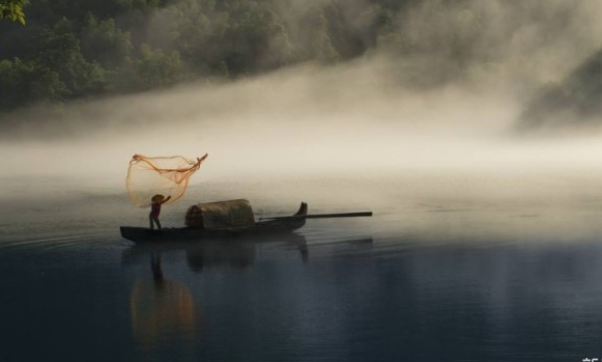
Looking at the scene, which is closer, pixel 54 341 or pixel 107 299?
pixel 54 341

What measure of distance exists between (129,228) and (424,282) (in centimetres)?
1672

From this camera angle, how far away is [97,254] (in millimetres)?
54247

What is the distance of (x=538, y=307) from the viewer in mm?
39662

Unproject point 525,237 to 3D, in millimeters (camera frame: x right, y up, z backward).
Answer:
(12125, -3017, -60976)

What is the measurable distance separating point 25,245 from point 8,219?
15.3 meters

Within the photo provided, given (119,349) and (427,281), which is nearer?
(119,349)

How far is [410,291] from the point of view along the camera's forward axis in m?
42.8

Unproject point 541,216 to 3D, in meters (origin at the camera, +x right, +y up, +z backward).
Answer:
(15.42, -2.26, -72.51)

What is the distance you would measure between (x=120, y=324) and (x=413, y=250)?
2087 cm

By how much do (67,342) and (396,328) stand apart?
34.4ft

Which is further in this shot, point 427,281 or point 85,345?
point 427,281

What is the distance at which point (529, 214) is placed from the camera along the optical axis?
7401 centimetres

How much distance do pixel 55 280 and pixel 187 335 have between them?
1282 cm

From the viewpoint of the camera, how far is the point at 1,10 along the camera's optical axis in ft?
107

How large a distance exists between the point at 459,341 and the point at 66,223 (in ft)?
129

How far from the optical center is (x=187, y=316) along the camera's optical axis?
38.8 m

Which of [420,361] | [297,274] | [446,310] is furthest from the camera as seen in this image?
[297,274]

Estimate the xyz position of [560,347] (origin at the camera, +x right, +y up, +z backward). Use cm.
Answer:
(766, -493, -3344)

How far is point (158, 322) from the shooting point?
37937mm

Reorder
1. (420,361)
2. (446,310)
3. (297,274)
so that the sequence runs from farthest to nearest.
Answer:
(297,274)
(446,310)
(420,361)

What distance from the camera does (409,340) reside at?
3482cm

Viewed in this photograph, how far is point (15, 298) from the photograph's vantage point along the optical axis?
43216mm
